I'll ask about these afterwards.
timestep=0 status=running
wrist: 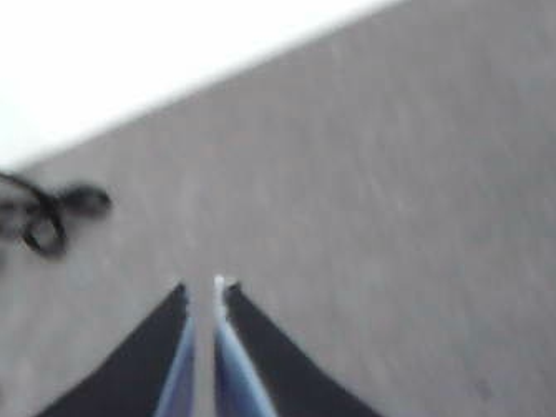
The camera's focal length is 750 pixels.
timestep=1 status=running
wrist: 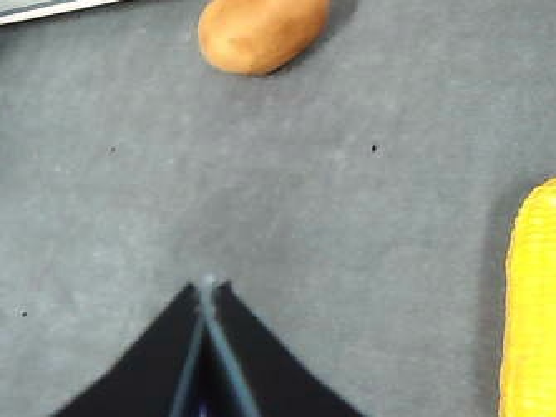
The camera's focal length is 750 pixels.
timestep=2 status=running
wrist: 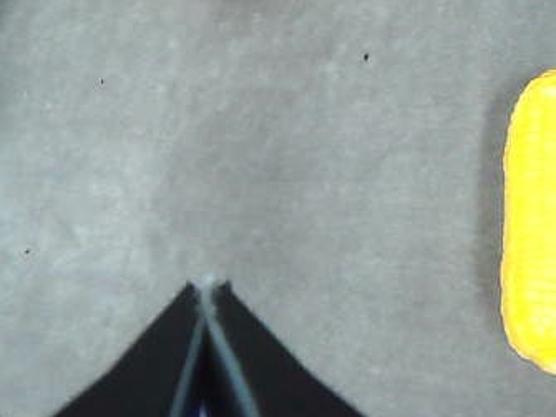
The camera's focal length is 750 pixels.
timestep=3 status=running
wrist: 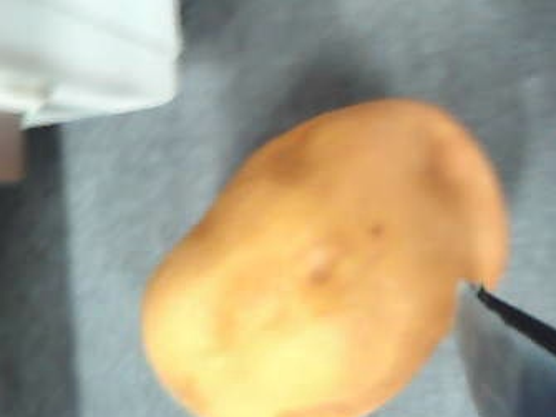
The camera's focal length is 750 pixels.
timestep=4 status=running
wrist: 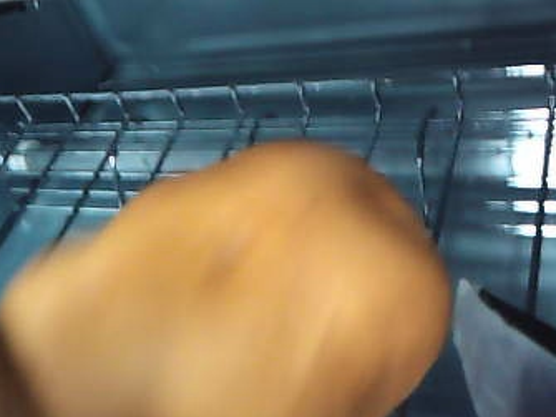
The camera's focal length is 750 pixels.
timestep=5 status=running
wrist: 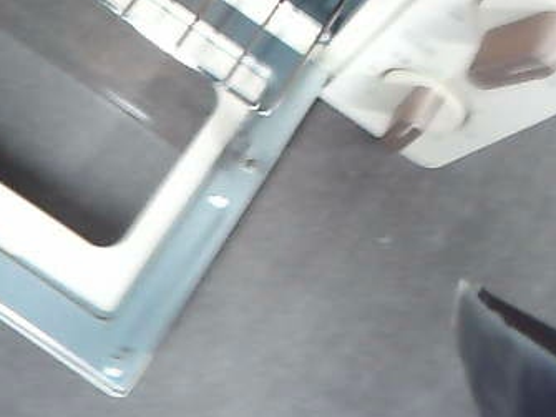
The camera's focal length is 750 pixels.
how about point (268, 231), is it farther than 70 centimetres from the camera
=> no
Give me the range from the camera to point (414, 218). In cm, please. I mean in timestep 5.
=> 36.8 centimetres
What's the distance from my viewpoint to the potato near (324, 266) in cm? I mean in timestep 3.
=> 15.9 centimetres
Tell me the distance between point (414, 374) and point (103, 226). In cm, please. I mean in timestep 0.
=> 33.8 centimetres
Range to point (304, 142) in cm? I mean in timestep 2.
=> 43.8 centimetres
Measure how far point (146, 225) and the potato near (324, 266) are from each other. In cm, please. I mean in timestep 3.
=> 8.7 centimetres
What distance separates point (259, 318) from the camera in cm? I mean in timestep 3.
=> 16.4 centimetres
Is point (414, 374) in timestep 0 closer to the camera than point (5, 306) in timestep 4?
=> no
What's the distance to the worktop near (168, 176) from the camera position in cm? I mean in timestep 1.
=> 52.1 centimetres
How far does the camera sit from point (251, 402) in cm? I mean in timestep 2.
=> 9.1 centimetres
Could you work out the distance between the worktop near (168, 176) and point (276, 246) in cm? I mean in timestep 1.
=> 11.1 centimetres
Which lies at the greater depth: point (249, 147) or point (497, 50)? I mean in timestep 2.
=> point (249, 147)
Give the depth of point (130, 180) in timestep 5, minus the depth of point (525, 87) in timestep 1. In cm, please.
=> -8.6 centimetres
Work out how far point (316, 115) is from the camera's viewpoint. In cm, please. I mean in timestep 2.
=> 44.0 centimetres
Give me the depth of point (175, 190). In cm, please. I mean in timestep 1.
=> 51.3 centimetres
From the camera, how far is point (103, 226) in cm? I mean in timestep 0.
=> 62.6 centimetres
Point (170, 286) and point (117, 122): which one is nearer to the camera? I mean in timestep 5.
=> point (170, 286)
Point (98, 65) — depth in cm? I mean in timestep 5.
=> 33.7 centimetres
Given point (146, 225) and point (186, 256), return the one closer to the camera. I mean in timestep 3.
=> point (186, 256)
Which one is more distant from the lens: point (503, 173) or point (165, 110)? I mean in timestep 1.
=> point (165, 110)
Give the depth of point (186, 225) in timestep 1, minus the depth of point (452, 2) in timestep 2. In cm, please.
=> 7.8 centimetres
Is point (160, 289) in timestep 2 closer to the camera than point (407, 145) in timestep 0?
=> yes
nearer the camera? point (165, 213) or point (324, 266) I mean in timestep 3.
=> point (324, 266)
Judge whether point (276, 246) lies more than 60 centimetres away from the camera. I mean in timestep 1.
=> no
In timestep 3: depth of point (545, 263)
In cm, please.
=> 19.9 centimetres
